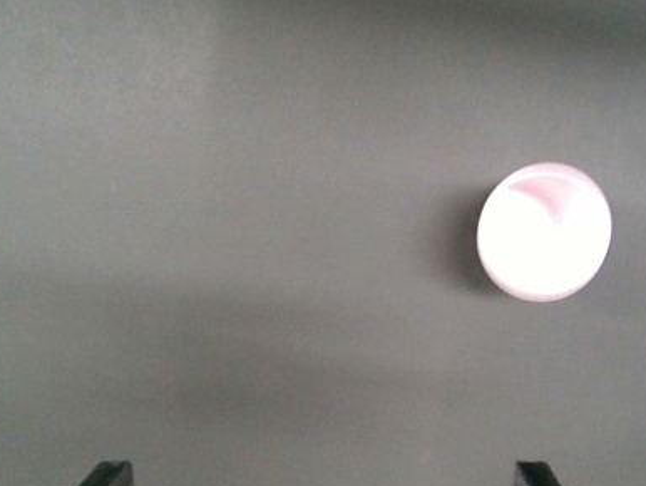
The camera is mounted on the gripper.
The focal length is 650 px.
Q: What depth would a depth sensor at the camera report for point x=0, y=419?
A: 52.1 cm
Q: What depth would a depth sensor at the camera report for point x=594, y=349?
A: 45.9 cm
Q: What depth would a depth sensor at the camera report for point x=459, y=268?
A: 46.5 cm
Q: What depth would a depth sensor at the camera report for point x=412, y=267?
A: 46.9 cm
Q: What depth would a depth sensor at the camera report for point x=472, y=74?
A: 45.1 cm
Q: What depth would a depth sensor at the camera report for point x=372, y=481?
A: 48.9 cm
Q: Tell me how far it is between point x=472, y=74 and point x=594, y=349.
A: 21.6 cm
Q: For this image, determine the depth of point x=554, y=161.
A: 45.0 cm
